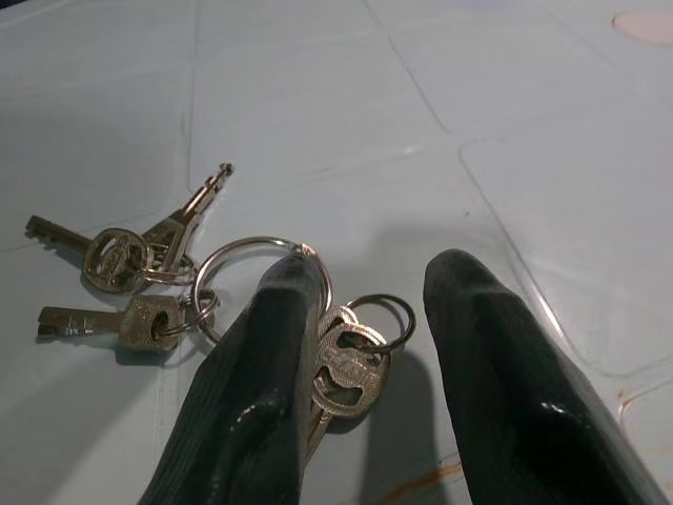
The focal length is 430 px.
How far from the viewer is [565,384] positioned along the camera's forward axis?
0.061 metres

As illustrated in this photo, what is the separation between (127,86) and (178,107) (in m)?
0.034

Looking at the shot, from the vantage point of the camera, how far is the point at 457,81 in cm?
19.8

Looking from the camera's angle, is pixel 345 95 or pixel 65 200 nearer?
pixel 65 200

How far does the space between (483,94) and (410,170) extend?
0.215 ft

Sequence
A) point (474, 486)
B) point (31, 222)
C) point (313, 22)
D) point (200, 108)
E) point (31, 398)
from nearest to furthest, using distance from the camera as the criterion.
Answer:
point (474, 486) → point (31, 398) → point (31, 222) → point (200, 108) → point (313, 22)

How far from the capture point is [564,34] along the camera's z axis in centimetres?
22.9

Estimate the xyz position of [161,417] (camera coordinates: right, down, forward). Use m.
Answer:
(-0.042, 0.039, 0.101)

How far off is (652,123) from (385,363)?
6.28 inches

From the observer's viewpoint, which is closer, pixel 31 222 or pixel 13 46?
pixel 31 222

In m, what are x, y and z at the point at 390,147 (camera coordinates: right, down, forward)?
(0.021, -0.041, 0.167)

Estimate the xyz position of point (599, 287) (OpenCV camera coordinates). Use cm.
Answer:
(7.7, 1.0, 12.4)

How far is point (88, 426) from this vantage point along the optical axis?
10.0 cm

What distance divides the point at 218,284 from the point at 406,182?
0.075 m

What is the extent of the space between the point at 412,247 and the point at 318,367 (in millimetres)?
50

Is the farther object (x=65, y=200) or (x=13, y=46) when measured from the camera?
(x=13, y=46)

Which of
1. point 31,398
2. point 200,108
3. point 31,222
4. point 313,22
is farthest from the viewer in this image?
point 313,22

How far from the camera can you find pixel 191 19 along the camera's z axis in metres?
0.247

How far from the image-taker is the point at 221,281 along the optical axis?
0.125 meters

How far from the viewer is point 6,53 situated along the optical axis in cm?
22.1

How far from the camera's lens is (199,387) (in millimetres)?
66

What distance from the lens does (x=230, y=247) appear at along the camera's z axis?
131 mm

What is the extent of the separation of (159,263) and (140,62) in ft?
0.458
